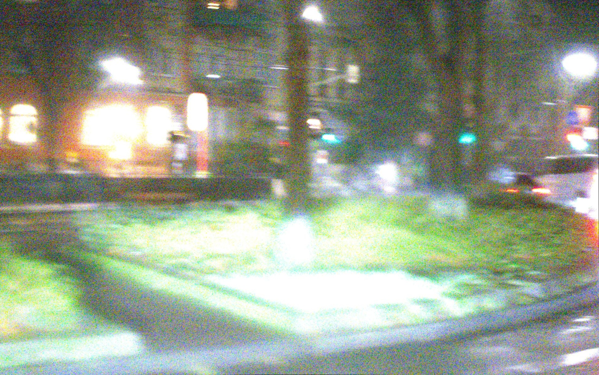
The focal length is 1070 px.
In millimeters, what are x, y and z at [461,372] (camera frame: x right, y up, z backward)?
(1274, -1455, -8325)

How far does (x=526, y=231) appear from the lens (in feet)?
52.6

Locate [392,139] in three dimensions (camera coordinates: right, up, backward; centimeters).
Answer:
(608, 279, -6859)

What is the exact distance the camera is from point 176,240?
13504 millimetres

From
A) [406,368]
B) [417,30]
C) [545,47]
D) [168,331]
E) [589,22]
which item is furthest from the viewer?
[545,47]

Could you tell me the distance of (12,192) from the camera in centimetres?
2738

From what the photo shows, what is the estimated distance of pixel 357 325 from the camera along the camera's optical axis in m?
9.41

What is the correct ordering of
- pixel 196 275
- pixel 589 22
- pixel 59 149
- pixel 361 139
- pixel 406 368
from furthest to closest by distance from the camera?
pixel 361 139
pixel 59 149
pixel 589 22
pixel 196 275
pixel 406 368

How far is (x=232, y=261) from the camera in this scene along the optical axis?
43.5 feet

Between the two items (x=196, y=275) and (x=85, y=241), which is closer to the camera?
(x=196, y=275)

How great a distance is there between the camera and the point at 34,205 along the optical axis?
2786 cm

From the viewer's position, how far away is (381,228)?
14.8m

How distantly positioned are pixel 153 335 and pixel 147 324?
79 cm

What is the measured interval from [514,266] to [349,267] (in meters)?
2.44

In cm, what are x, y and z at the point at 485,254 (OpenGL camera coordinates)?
(250, -93, -1419)

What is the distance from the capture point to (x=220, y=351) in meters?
8.42

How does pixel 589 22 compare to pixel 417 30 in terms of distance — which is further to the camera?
pixel 589 22

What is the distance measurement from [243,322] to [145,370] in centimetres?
214

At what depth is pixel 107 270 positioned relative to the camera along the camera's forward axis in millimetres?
13407

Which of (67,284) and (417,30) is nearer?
(67,284)

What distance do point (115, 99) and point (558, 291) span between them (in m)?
49.7

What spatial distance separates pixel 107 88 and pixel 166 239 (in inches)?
1874

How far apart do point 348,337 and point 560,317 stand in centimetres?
318
